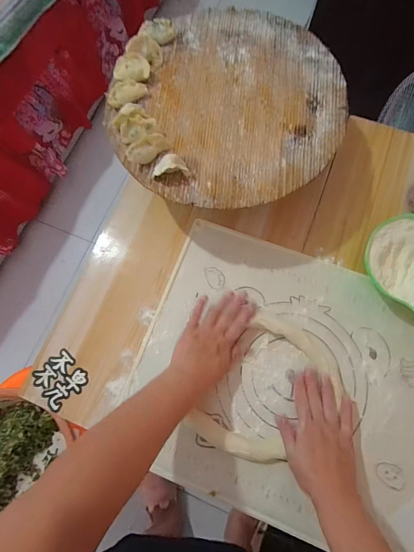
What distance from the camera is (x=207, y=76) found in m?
0.460

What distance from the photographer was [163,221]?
1.786ft

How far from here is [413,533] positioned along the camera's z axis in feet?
1.411

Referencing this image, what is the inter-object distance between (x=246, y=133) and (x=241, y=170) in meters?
0.061

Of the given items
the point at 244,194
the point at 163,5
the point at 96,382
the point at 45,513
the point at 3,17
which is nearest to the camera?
the point at 45,513

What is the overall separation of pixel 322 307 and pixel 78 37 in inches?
44.00

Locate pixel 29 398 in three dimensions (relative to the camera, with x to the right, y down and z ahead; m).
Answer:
(-0.282, 0.195, 0.479)

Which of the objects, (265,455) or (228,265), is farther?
(228,265)

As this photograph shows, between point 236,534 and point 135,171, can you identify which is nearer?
point 135,171

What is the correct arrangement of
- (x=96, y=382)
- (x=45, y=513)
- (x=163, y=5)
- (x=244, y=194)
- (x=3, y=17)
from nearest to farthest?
(x=45, y=513) → (x=244, y=194) → (x=96, y=382) → (x=3, y=17) → (x=163, y=5)

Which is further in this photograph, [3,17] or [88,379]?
[3,17]

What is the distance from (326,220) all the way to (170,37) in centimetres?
40.2

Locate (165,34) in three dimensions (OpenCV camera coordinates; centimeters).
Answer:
(-6.6, -38.7, 46.8)

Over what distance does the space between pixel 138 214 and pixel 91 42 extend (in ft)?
2.833

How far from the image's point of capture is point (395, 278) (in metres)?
0.497

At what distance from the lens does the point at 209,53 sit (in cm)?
47.1

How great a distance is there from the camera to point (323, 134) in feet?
1.414

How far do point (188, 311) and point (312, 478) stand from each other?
0.281 meters

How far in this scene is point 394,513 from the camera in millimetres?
436

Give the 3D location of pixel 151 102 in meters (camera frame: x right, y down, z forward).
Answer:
(-0.085, -0.267, 0.452)

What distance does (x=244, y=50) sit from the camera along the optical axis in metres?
0.470

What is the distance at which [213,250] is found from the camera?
52.6cm

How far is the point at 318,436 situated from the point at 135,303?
33.5cm
